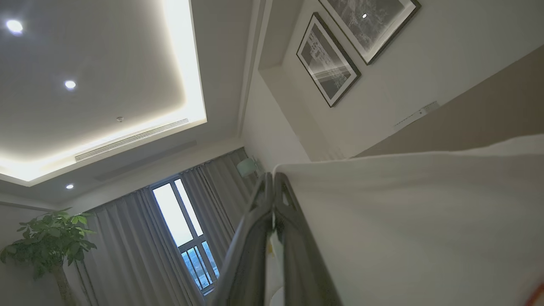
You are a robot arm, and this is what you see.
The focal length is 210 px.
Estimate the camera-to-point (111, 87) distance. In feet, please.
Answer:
Looks like 6.2 feet.
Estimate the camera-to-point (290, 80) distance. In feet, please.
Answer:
Looks like 7.0 feet.
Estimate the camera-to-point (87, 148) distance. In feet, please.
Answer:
Looks like 8.1 feet.
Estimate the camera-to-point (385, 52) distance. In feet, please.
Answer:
Looks like 4.0 feet.
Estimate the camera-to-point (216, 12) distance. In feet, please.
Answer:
Looks like 5.3 feet.
